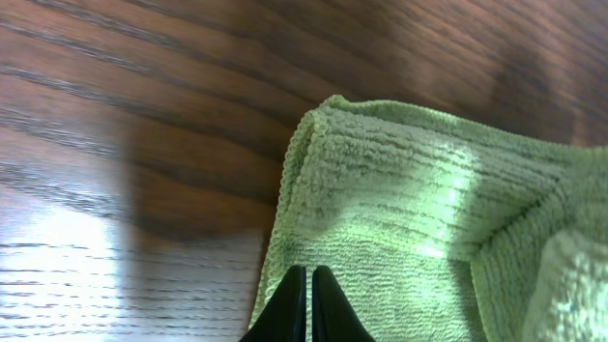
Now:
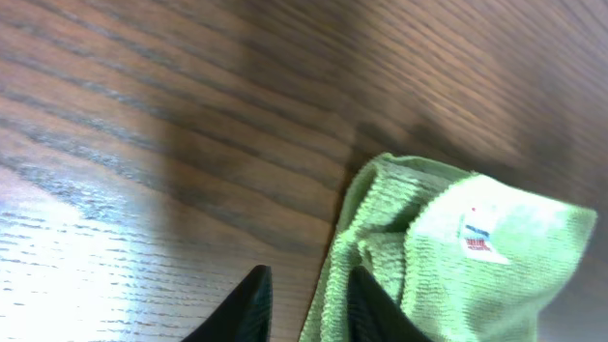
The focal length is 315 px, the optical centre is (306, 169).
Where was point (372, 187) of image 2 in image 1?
[308, 150]
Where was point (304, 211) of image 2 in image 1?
[223, 187]
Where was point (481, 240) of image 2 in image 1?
moved
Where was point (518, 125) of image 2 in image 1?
[536, 54]
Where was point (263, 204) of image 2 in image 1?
[157, 181]
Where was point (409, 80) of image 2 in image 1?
out of view
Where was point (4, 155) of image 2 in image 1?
out of view
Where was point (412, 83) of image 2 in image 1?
out of view
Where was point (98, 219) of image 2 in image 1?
out of view
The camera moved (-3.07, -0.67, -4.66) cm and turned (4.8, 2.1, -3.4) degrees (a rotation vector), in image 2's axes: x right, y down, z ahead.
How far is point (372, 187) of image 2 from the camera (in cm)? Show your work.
In image 1: (308, 150)
Lens distortion: small
With the camera's turn undone = (308, 150) rotated by (-4.8, -2.1, 3.4) degrees = (297, 176)
Parallax in x = 297 - 372 = -75 px
Pixels from centre = 297 - 306 = -9 px
Depth = (focal length * move right - pixels from centre * move ahead) / parallax = (315 * (-3.07) - (-9) * (-4.66)) / (-75) = (-967.05 - 41.94) / (-75) = -1008.99 / (-75) = 13.5 cm
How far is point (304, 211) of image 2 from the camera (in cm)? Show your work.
In image 1: (223, 187)
Lens distortion: small
With the camera's turn undone = (223, 187) rotated by (-4.8, -2.1, 3.4) degrees = (208, 209)
Parallax in x = 208 - 304 = -96 px
Pixels from centre = 208 - 306 = -98 px
Depth = (focal length * move right - pixels from centre * move ahead) / parallax = (315 * (-3.07) - (-98) * (-4.66)) / (-96) = (-967.05 - 456.68) / (-96) = -1423.73 / (-96) = 14.8 cm
